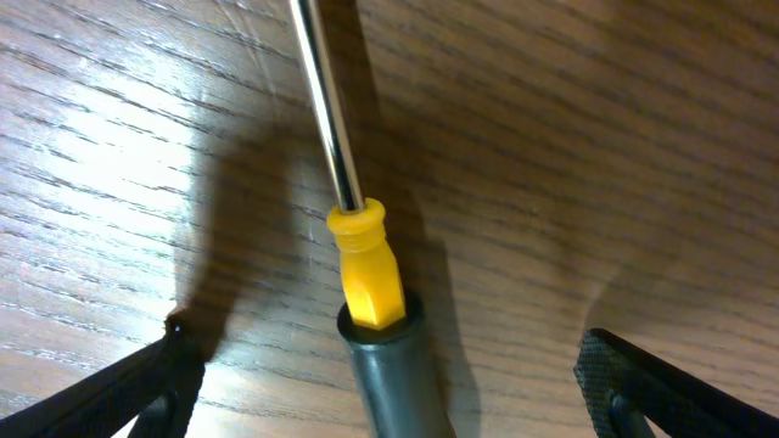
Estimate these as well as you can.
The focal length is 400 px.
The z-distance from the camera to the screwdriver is 76 mm.
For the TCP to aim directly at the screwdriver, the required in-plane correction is 0 mm to the left and 19 mm up.
